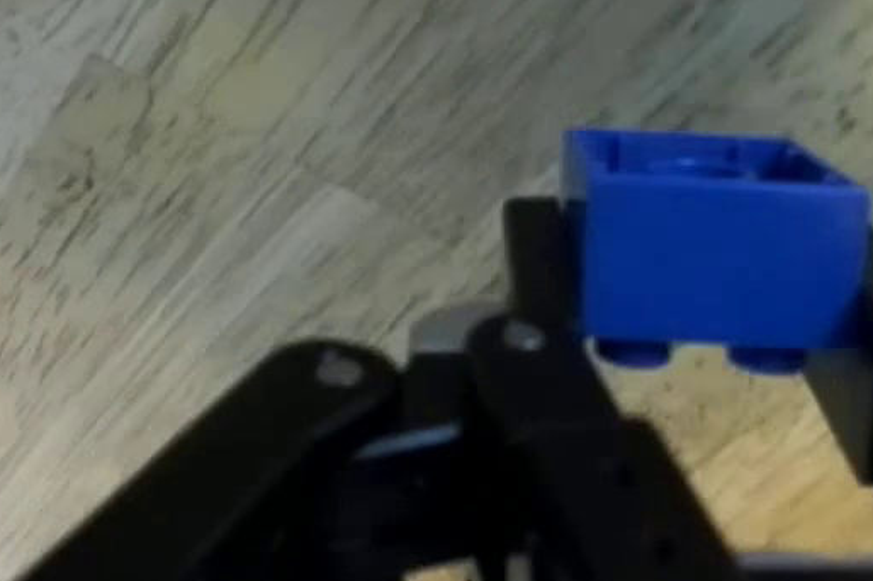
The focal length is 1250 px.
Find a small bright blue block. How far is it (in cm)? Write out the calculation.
Pixel: (717, 221)
Edges: (576, 245), (864, 259)
Apparent size = √((864 - 576)² + (259 - 245)²) = 288 px
True size ≈ 3.3 cm
Depth = focal length × true size / apparent size = 1250 × 3.3 / 288 = 14.3 cm
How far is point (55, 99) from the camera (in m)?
0.186
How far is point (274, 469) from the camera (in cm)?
10.4
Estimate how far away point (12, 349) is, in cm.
22.0
